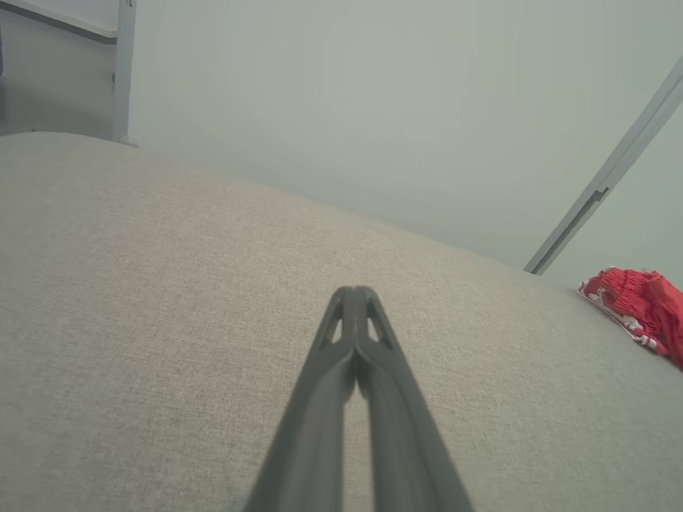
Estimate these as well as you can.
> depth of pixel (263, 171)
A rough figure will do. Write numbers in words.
thirty inches
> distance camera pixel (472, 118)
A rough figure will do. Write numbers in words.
twenty-seven inches
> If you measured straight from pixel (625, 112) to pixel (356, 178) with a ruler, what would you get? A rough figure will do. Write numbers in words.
twenty-two inches
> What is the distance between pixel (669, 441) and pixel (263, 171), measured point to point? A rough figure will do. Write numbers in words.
twenty-nine inches
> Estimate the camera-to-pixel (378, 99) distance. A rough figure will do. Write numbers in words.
twenty-seven inches
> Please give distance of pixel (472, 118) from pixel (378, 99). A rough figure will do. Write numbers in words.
eight inches
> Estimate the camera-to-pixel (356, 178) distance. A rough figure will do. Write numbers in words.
thirty inches
